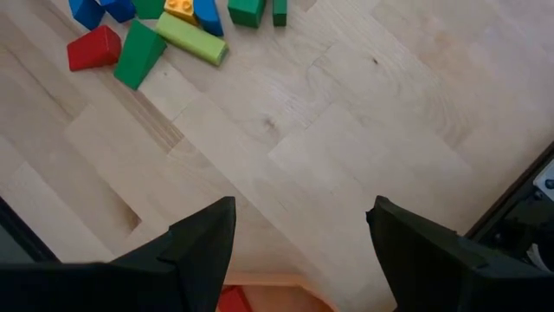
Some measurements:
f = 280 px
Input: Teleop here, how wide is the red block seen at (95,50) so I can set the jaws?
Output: 3.4 cm
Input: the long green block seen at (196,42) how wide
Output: 2.5 cm
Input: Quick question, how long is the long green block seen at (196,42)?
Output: 7.7 cm
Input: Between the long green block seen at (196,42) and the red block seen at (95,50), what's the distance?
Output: 10.5 cm
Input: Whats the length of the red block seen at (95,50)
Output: 6.0 cm
